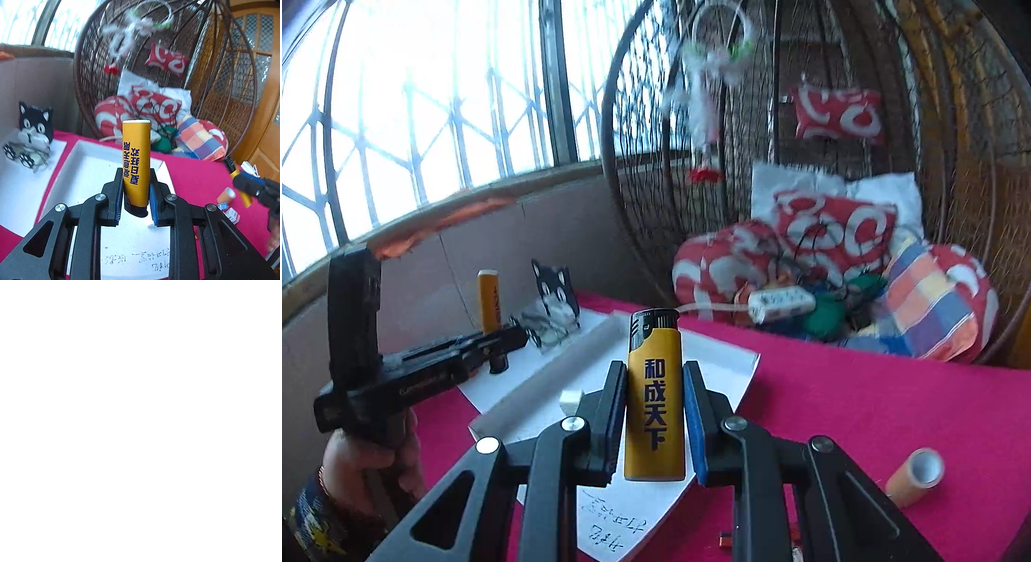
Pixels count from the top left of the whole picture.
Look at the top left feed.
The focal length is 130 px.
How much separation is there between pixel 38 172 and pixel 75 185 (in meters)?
0.10

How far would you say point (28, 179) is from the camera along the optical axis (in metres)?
0.20

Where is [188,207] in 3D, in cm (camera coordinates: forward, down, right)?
(6.9, 4.0, 3.0)

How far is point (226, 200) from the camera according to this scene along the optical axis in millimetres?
323

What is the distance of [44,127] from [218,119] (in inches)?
37.68

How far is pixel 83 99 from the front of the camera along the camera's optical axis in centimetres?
38.7

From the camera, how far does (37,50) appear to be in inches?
11.42

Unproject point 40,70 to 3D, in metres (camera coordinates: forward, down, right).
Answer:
(0.347, -0.268, -0.377)

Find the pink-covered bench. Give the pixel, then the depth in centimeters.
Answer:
(196, 178), 42.6 centimeters

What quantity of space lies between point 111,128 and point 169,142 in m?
0.29

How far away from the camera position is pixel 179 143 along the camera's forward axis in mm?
709

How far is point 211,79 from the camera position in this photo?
0.90 m

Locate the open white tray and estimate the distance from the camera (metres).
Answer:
[84,163], 0.318 metres

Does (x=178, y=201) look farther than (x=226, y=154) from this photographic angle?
No

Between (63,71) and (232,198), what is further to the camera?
(63,71)

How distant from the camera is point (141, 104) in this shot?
796 mm

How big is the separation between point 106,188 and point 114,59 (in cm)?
61.2

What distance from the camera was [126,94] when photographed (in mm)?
797

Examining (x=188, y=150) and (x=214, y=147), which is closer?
(x=214, y=147)
